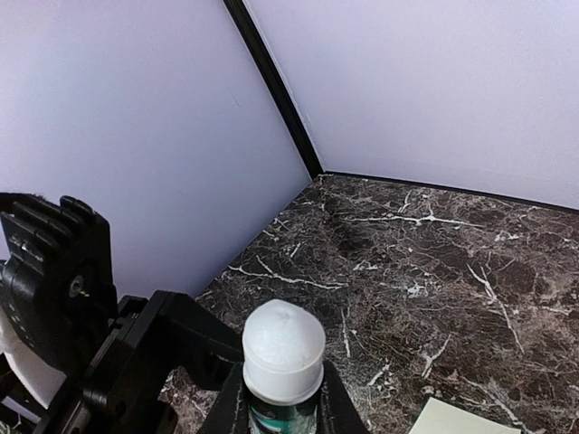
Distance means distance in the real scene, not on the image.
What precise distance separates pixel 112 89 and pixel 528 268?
77.4 centimetres

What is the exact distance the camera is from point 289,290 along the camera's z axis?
0.548 m

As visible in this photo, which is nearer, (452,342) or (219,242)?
(452,342)

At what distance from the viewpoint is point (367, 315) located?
1.442 feet

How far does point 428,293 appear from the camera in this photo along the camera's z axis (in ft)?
1.370

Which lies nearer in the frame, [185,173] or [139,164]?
[139,164]

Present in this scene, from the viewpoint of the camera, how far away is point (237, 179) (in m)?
0.722

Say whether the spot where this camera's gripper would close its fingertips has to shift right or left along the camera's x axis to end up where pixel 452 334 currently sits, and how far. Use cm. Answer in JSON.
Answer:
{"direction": "right", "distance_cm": 22.9}

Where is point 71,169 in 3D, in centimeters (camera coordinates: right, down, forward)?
(-38.4, -8.9, 47.7)

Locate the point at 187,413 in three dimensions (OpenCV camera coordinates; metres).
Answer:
(-0.151, 0.318, 0.419)

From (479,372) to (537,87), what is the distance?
419 millimetres

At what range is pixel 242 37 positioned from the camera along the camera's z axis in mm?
661

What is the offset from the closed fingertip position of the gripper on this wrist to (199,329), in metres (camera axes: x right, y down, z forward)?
(-0.039, 0.001, 0.044)

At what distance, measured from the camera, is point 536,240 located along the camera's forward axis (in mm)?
376

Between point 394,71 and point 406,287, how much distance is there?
0.384m

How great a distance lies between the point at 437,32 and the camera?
1.302 ft

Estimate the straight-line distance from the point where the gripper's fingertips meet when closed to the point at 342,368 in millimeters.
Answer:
345

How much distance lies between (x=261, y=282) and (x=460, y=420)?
428 mm

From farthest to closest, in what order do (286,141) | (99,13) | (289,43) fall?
1. (286,141)
2. (289,43)
3. (99,13)

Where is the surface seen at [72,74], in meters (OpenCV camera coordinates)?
(-0.383, -0.263, 0.440)

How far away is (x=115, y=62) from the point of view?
48.8 centimetres

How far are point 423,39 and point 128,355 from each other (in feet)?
1.851

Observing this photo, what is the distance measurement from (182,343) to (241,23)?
2.355 feet

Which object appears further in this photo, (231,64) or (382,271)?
(231,64)

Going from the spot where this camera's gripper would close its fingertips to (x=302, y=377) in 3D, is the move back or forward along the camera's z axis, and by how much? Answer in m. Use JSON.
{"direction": "back", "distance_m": 0.024}

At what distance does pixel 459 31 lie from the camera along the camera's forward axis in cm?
37.0

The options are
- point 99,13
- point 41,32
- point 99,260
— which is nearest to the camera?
point 99,260
